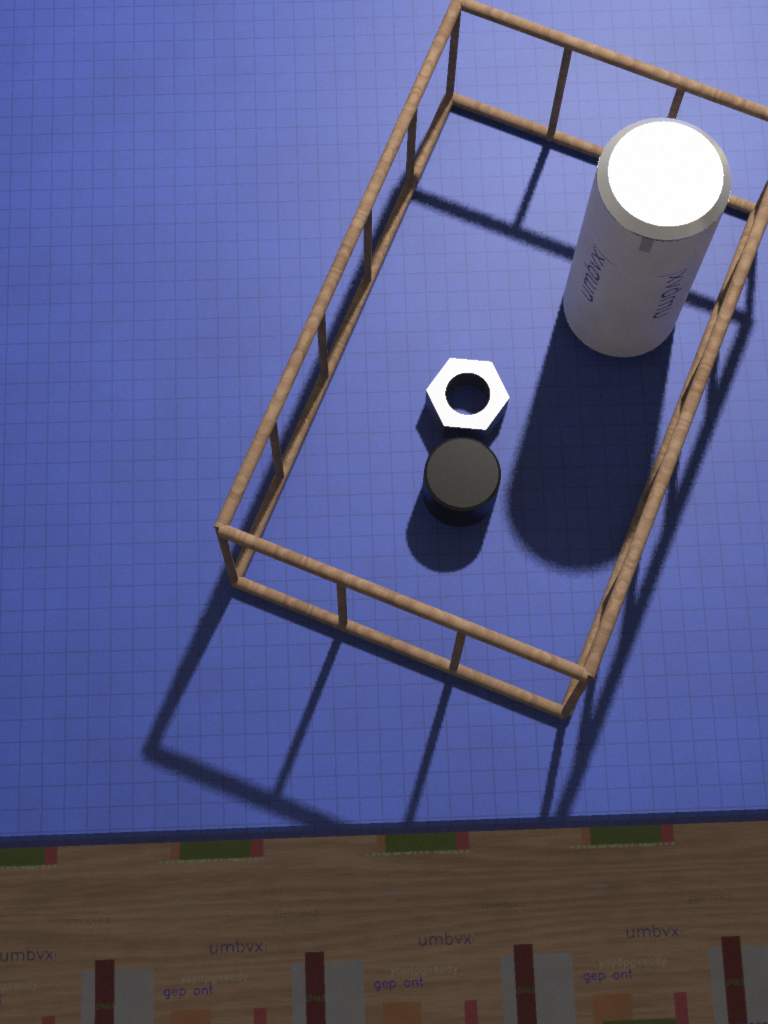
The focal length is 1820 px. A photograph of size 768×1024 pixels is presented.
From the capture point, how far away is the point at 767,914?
1684 mm

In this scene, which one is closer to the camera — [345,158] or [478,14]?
[478,14]

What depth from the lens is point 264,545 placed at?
0.712m

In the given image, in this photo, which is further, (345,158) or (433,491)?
(345,158)

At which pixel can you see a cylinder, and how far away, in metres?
(461, 481), 0.784 metres

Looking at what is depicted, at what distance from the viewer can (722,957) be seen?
1673 millimetres

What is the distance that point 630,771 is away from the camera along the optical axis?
777mm

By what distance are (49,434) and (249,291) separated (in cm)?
11.3

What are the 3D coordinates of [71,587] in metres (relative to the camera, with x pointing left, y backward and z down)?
(0.137, -0.798, 0.033)

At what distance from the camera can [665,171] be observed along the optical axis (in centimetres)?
70.9

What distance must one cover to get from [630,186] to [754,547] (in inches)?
7.34

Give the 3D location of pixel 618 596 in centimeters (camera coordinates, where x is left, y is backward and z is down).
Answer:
(-9.1, -70.8, 3.3)

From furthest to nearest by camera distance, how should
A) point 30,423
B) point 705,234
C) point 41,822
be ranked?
point 30,423 > point 41,822 > point 705,234

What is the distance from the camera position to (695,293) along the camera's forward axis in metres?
0.840

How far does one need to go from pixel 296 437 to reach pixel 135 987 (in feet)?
3.238

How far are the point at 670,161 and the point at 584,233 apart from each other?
0.185 feet

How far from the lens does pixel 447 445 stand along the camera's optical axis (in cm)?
78.8

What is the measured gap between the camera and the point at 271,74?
2.853ft
